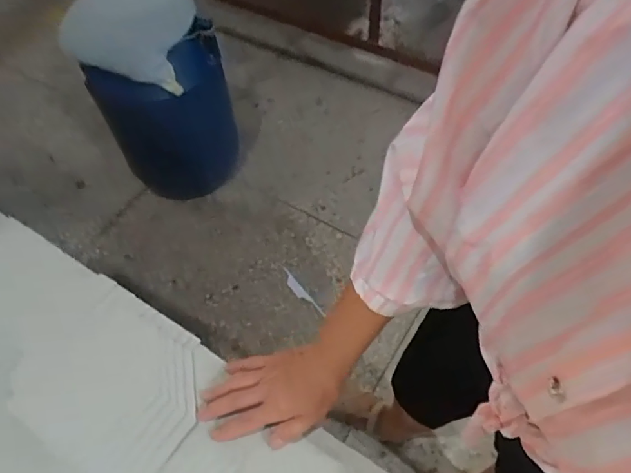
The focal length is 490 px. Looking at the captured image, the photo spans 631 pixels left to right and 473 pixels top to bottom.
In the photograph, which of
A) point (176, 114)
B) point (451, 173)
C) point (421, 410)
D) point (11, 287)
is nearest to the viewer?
point (451, 173)

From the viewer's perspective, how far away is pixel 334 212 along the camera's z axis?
1.56m

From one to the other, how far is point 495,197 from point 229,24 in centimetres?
190.9

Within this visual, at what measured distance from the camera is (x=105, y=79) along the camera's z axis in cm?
121.6

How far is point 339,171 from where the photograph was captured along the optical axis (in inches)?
66.34

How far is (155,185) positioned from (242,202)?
0.968 ft

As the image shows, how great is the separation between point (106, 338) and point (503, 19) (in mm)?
537

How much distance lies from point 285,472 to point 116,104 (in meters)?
1.13

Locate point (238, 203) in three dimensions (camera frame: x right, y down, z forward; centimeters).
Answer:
(-24.7, -10.2, 157.3)

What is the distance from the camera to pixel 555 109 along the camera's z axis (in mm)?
232

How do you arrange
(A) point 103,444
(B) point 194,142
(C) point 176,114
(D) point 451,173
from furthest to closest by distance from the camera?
(B) point 194,142 → (C) point 176,114 → (A) point 103,444 → (D) point 451,173

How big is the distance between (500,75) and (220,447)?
17.04 inches

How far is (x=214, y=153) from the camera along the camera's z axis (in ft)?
5.14

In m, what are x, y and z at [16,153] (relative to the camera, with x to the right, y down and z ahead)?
(-0.959, -0.265, 1.589)

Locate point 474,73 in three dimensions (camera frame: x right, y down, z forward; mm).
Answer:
(95, -97, 298)

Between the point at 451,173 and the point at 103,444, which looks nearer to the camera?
the point at 451,173

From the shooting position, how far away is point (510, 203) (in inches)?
10.56

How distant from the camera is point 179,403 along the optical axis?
536 mm

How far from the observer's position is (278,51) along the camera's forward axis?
1.96 m

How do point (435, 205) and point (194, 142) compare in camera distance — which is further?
point (194, 142)

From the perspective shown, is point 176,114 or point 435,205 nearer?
point 435,205

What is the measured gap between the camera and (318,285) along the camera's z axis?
55.84 inches

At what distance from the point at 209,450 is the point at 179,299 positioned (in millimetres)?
938
